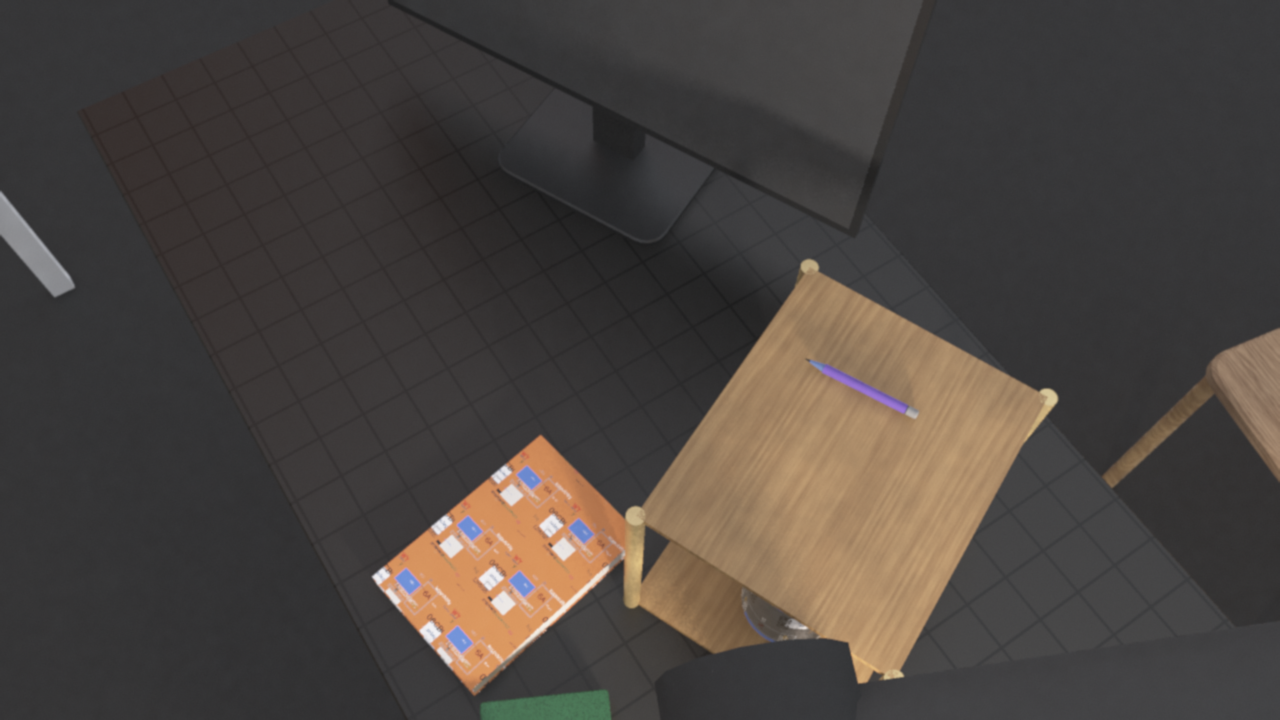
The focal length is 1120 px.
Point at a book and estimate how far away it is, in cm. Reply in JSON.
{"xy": [505, 563], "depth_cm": 104.9}
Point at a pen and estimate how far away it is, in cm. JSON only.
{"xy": [866, 389], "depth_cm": 90.1}
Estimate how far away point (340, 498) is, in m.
1.103
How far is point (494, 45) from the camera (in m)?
1.242
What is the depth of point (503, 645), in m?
1.013
